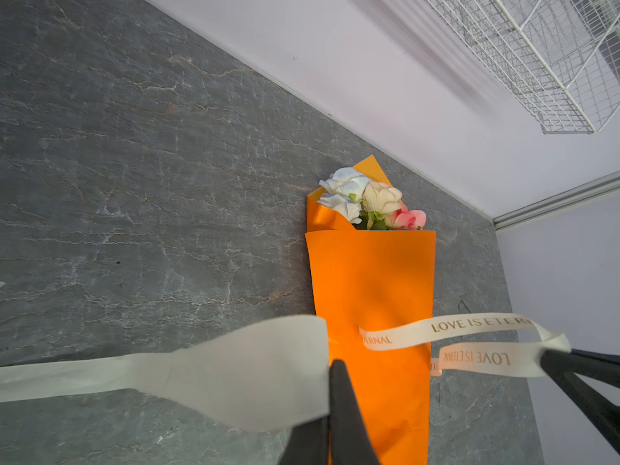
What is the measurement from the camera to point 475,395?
503 mm

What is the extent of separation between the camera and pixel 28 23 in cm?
31.6

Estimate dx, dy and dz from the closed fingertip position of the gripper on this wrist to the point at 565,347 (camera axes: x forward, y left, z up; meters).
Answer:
(0.095, -0.190, -0.032)

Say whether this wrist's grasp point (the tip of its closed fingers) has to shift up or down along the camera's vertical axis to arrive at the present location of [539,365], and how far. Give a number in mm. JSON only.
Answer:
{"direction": "down", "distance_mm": 47}

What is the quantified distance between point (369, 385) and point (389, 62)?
0.503 m

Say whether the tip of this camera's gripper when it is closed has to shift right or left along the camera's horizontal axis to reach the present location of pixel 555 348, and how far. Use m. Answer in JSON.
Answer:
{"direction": "right", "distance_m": 0.184}

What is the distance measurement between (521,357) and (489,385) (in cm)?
44.6

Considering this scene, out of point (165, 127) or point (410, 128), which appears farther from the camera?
point (410, 128)

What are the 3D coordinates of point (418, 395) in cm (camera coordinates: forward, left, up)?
(39.0, -16.5, -23.1)

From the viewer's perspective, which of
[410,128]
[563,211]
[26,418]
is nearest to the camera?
[26,418]

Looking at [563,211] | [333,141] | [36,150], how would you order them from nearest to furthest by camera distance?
[36,150]
[333,141]
[563,211]

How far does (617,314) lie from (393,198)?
629 millimetres

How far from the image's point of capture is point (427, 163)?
0.654 meters

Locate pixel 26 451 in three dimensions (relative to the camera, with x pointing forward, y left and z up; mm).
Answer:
(220, 222, -161)

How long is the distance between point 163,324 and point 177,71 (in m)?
0.335

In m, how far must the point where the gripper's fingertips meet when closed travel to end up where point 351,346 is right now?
0.284

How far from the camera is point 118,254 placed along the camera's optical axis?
289 millimetres

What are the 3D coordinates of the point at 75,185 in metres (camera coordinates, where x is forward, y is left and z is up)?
(0.289, 0.248, 0.047)

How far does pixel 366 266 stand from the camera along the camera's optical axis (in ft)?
1.341

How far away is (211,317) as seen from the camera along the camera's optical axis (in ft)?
1.031

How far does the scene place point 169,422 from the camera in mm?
266

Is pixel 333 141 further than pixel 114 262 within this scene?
Yes

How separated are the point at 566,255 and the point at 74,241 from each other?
1024 mm

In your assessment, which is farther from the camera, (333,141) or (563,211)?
(563,211)

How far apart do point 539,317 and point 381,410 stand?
0.644 m

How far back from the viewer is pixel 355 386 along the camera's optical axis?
342 mm

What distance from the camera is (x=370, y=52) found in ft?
1.502
